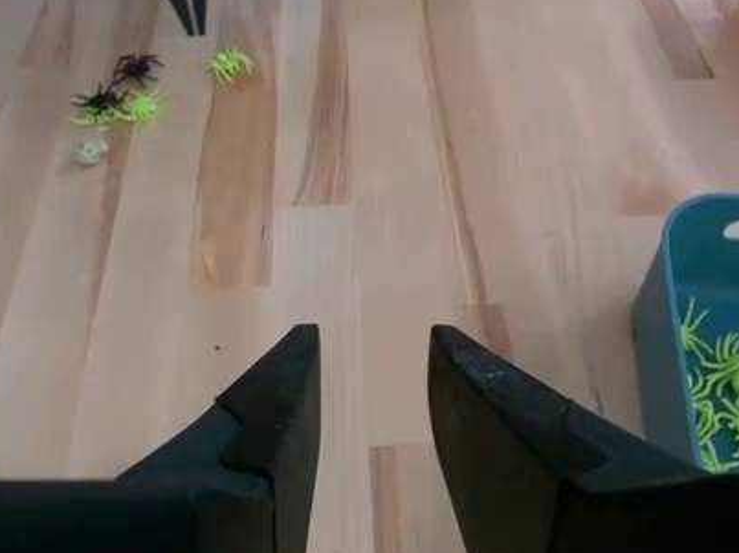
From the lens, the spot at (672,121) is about 0.346 m away.
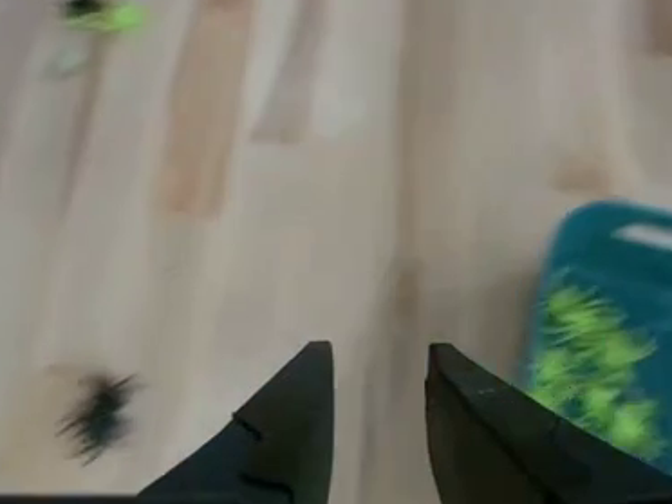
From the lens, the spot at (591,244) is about 0.283 m away.
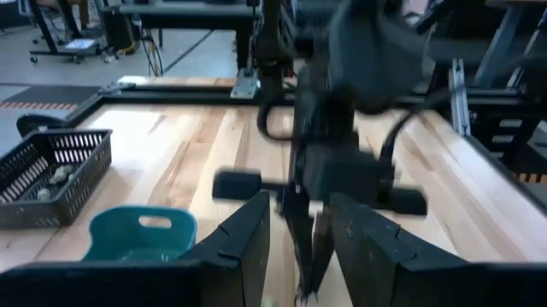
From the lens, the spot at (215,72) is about 3.195 m away.
